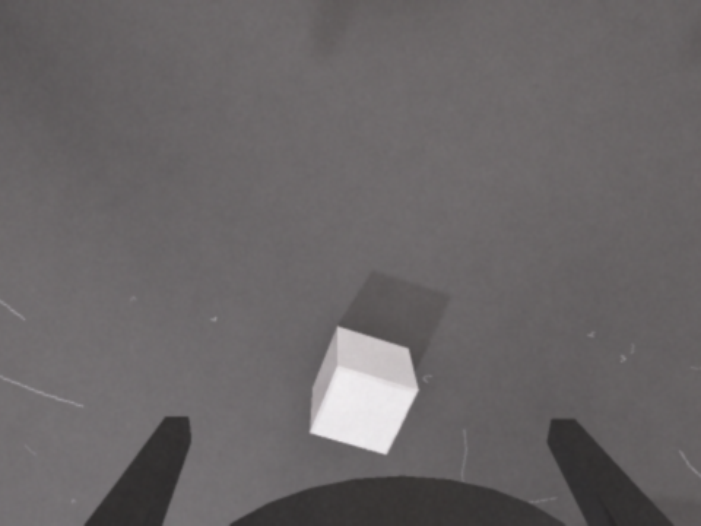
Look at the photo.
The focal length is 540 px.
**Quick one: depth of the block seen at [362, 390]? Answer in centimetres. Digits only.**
20.9

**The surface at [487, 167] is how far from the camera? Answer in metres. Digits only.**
0.211

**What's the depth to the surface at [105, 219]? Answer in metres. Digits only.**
0.215

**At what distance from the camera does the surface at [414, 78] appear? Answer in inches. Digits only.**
7.8

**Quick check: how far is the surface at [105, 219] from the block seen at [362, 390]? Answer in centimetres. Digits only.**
12.4

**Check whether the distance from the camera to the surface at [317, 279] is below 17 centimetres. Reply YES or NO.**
NO

